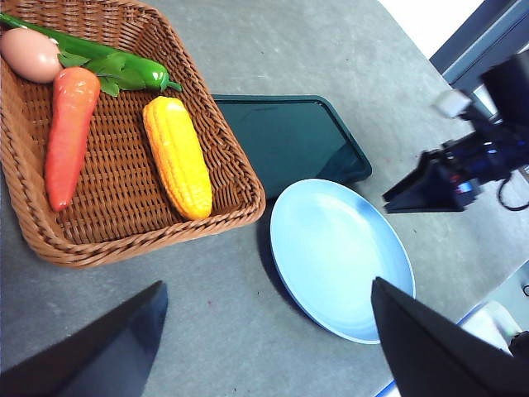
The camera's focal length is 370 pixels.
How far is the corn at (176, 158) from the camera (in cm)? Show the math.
True size ≈ 4.3 cm
Opposite edges: (157, 165), (201, 150)
Apparent size = sqrt((201 - 157)^2 + (165 - 150)^2) = 46 px
Distance from the camera = focal length * true size / apparent size = 370 * 4.3 / 46 = 34.6 cm
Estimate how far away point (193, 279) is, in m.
0.346
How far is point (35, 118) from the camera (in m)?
0.342
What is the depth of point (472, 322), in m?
0.516
